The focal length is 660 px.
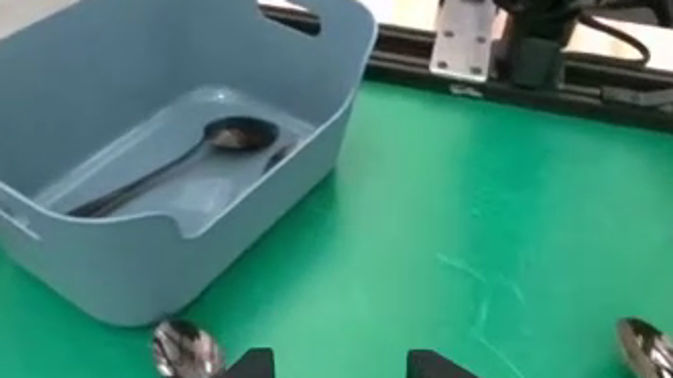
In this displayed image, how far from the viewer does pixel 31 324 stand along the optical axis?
0.39 meters

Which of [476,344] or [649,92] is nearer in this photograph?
[476,344]

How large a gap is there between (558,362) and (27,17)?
2.22 meters

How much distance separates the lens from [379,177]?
515 mm

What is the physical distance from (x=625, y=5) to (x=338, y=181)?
2195 mm

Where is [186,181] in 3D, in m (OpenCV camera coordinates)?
(-0.113, -0.005, 0.488)

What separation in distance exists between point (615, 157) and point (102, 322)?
1.365 feet

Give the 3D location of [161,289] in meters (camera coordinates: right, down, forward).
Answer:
(-0.101, 0.058, 0.367)

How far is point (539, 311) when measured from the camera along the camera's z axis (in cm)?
43.3

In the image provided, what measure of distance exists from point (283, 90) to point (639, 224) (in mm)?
287

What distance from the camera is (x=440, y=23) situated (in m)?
0.67

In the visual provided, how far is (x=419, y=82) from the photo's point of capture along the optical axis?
0.60m

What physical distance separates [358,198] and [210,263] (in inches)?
5.69

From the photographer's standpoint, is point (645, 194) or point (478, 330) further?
point (645, 194)

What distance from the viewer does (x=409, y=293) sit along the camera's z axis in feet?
1.43

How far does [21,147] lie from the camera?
43.6cm

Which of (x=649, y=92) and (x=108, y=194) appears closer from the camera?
(x=108, y=194)

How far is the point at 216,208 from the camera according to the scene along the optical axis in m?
0.47

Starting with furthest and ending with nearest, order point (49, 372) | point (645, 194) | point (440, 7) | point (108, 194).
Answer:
point (440, 7) → point (645, 194) → point (108, 194) → point (49, 372)

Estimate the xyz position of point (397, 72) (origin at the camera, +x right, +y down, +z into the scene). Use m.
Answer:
(0.052, -0.102, 0.606)

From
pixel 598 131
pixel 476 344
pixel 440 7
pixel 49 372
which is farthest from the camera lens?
pixel 440 7

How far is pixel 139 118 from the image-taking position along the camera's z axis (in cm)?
52.3

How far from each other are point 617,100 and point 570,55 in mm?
65
